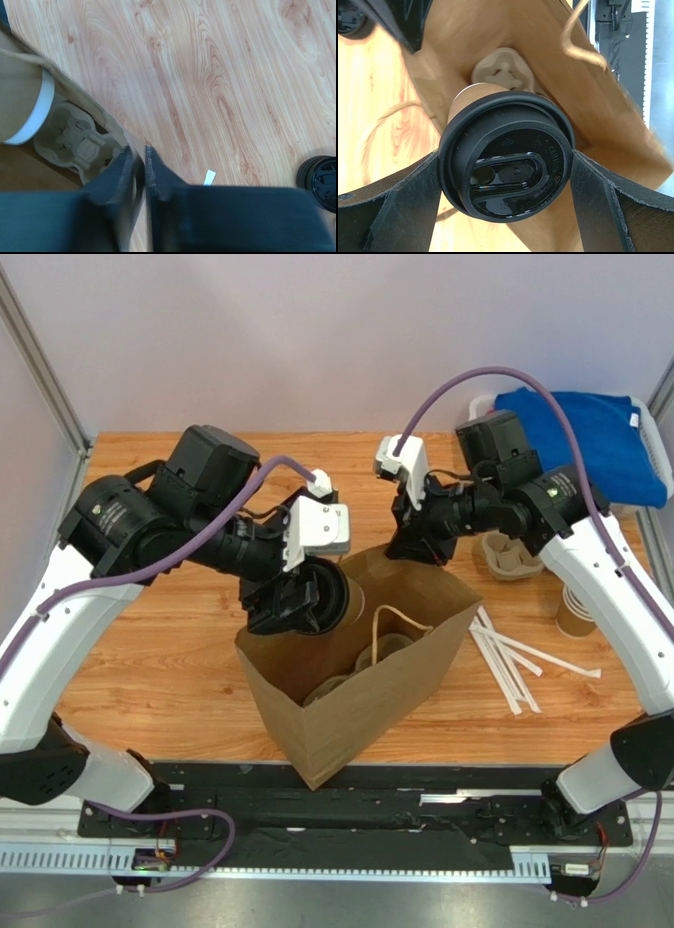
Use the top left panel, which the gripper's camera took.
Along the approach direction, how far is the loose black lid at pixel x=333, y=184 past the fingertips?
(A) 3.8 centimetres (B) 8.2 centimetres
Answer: B
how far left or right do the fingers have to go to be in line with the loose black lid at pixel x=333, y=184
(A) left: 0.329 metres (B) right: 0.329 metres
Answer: B
